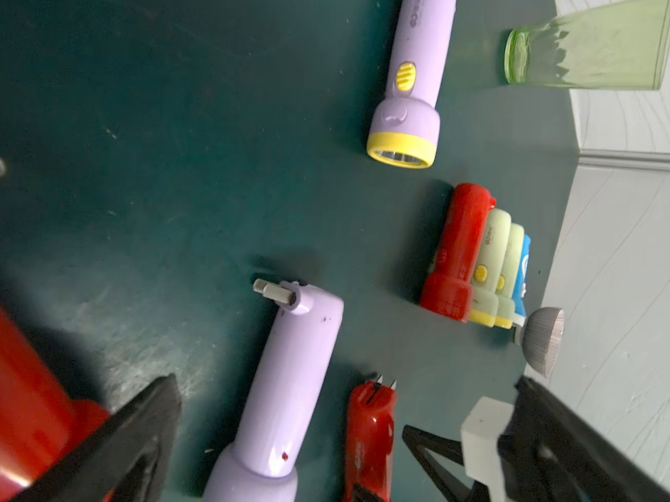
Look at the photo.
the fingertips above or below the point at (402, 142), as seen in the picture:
below
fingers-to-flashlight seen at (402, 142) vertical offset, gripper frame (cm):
2.6 up
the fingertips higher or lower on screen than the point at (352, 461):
higher
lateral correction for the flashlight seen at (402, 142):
right
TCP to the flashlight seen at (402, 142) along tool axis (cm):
14.1
